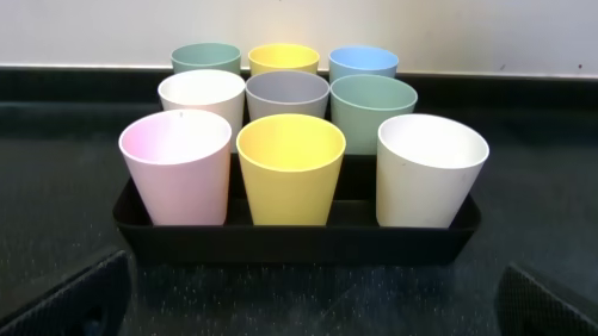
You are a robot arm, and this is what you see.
From the viewpoint of this photo, the black tray near (291,244) is 27.3 cm away.
From the viewpoint of this photo, the surface at (146,228) is 25.7 cm away.
From the viewpoint of this photo, the surface at (452,68) is 48.7 cm away.
From the viewpoint of this photo, the surface at (99,317) is 8.5 cm away.
From the viewpoint of this photo, the surface at (304,249) is 27.7 cm away.
